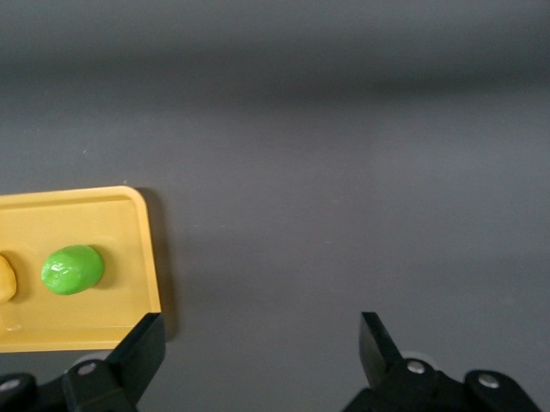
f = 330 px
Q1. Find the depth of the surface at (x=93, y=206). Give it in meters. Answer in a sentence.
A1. Seen from the camera, the surface at (x=93, y=206) lies at a depth of 0.534m.

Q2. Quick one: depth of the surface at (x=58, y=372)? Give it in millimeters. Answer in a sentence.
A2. The depth of the surface at (x=58, y=372) is 584mm.

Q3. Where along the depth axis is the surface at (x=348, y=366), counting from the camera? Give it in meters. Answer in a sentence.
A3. The surface at (x=348, y=366) sits 0.538m from the camera.

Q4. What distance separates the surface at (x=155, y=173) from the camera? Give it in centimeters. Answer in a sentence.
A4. The distance from the camera to the surface at (x=155, y=173) is 51.9cm.

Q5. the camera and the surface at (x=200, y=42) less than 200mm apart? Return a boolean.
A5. false

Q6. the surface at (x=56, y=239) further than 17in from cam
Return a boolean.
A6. true

